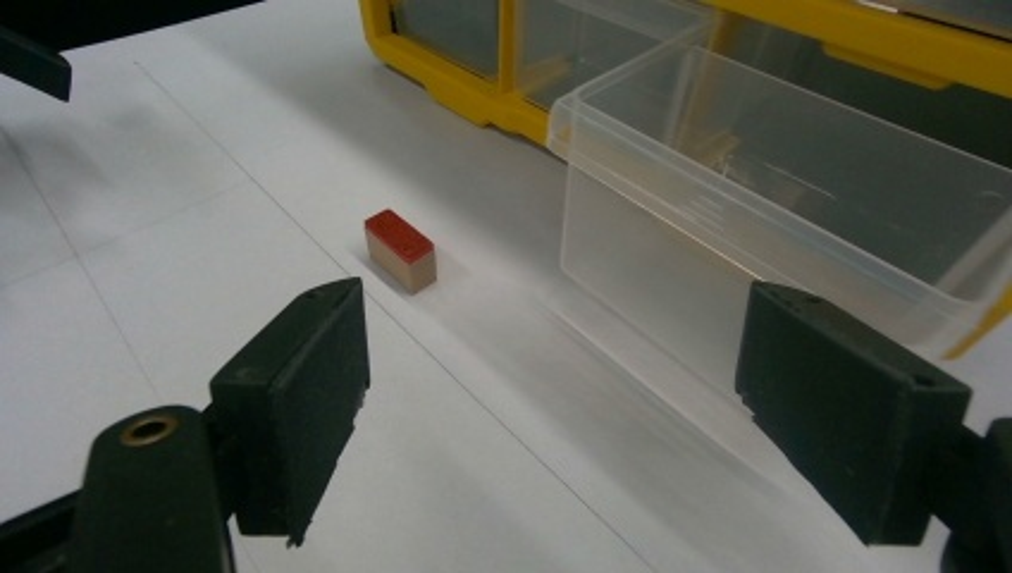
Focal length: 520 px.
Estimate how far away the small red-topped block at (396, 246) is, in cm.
24.0
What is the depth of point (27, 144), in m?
0.313
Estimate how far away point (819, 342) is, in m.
0.080
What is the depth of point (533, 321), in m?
0.232
